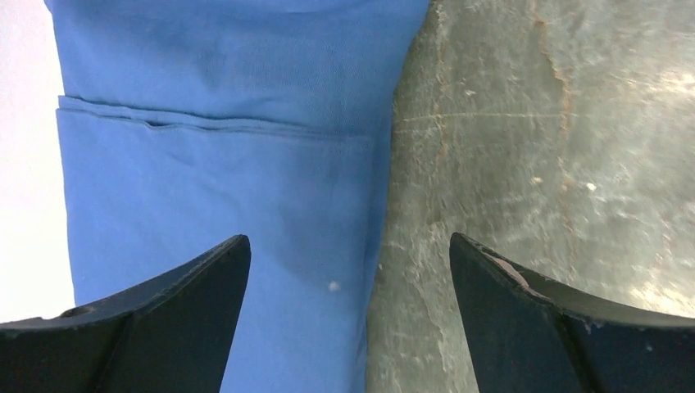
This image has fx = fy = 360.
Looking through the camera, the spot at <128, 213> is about 10.1 in away.
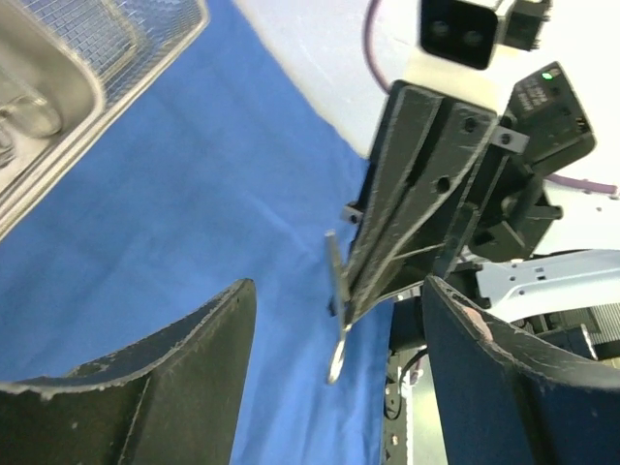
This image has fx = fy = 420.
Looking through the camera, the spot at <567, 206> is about 12.9 in away.
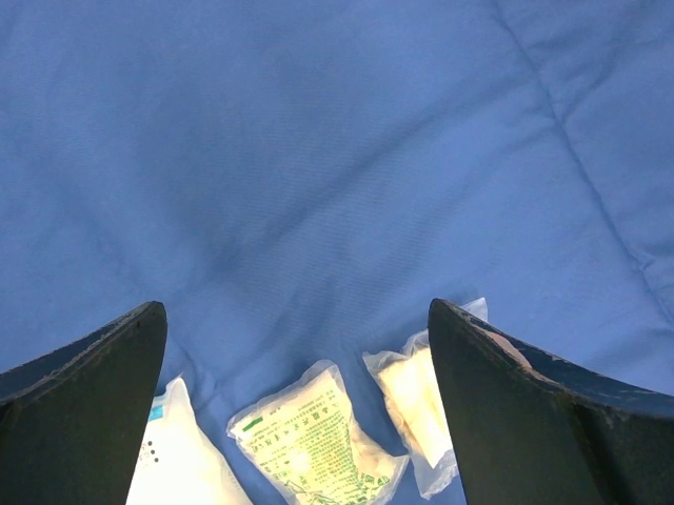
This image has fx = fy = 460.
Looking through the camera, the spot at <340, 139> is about 12.0 in away.
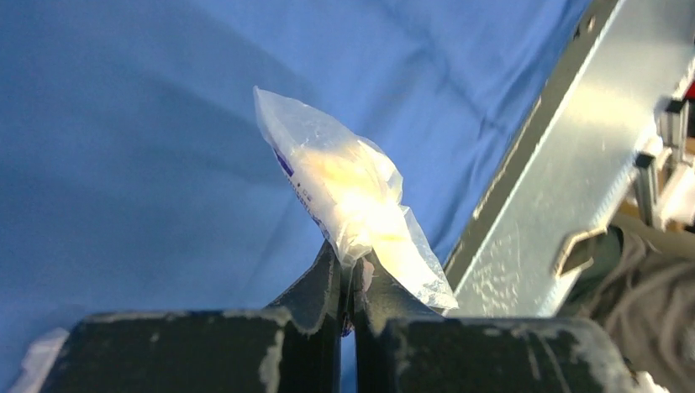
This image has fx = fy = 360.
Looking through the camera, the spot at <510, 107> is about 12.5 in away.
